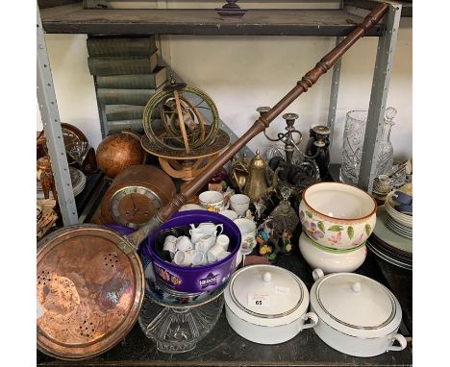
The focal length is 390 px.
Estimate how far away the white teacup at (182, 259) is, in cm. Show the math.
Edge pixels: (173, 258), (192, 258)
Real size ≈ 4.5 cm
Apparent size = 192 − 173 = 19 px
Distance = focal length × real size / apparent size = 390 × 4.5 / 19 = 92.4 cm
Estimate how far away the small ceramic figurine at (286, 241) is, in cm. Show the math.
Edge pixels: (286, 230), (286, 253)
Real size ≈ 6.8 cm
Apparent size = 253 − 230 = 23 px
Distance = focal length × real size / apparent size = 390 × 6.8 / 23 = 115.3 cm
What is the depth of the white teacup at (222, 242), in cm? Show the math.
Edge pixels: (217, 237), (229, 245)
Real size ≈ 3.7 cm
Apparent size = √((229 − 217)² + (245 − 237)²) = 14 px
Distance = focal length × real size / apparent size = 390 × 3.7 / 14 = 103.1 cm
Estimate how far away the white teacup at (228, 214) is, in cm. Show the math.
Edge pixels: (222, 210), (237, 218)
Real size ≈ 5.6 cm
Apparent size = √((237 − 222)² + (218 − 210)²) = 17 px
Distance = focal length × real size / apparent size = 390 × 5.6 / 17 = 128.5 cm
